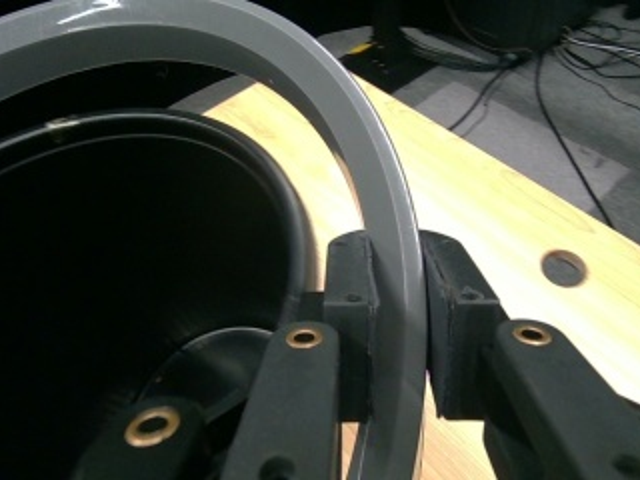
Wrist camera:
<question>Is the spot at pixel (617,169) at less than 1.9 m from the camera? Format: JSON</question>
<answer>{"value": true}</answer>
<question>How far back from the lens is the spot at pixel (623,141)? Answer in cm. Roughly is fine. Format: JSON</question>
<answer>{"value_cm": 139}</answer>
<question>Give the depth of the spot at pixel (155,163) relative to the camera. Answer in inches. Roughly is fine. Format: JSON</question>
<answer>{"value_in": 11}</answer>
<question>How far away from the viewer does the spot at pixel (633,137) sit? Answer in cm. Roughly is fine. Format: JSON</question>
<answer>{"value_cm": 139}</answer>
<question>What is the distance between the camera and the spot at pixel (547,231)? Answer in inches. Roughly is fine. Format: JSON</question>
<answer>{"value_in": 19}</answer>
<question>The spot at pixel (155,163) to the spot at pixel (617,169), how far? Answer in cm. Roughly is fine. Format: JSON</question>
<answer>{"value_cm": 150}</answer>
